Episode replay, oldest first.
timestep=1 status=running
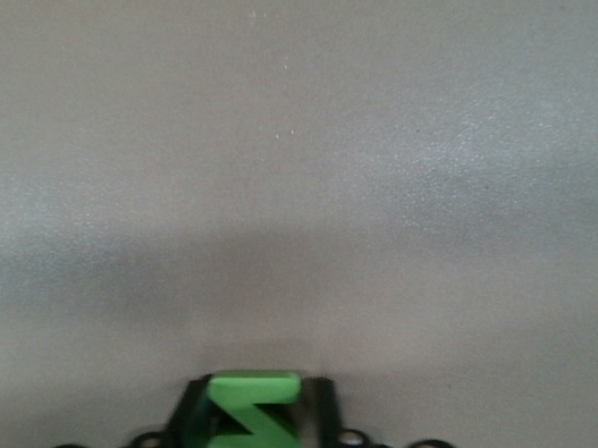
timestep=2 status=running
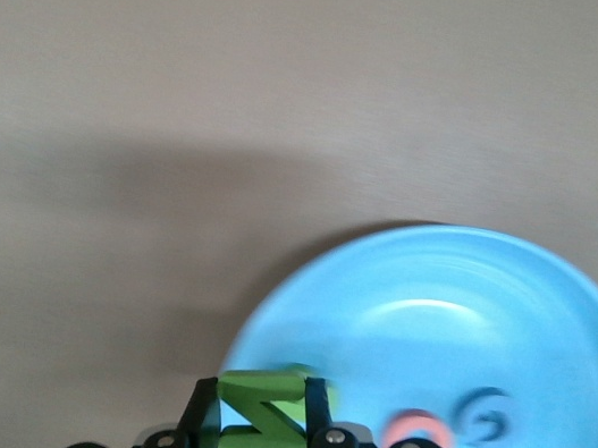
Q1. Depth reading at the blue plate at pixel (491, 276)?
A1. 20.5 centimetres.

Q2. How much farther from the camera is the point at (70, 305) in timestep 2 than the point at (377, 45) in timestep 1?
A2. 5.8 centimetres.

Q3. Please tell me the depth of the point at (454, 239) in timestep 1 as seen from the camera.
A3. 15.6 centimetres.

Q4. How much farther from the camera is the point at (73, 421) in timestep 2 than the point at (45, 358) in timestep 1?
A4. 6.2 centimetres.

